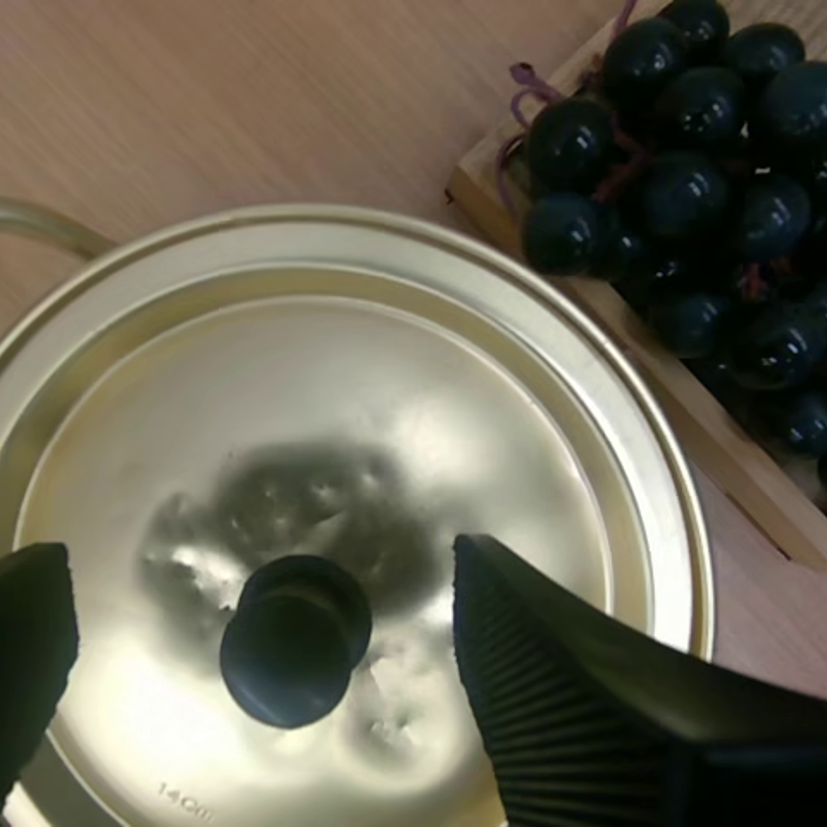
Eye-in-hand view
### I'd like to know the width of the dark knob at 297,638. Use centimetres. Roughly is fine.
2

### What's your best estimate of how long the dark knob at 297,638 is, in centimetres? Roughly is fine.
3

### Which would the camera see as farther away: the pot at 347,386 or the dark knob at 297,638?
pot

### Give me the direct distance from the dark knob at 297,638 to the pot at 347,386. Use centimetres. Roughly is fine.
5

